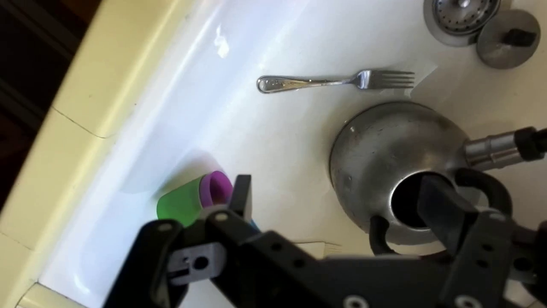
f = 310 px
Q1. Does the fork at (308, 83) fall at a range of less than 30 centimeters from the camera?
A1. no

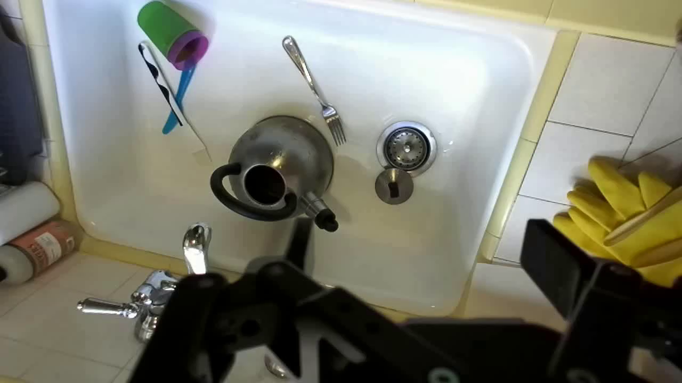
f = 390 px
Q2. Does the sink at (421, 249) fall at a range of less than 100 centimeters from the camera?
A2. yes

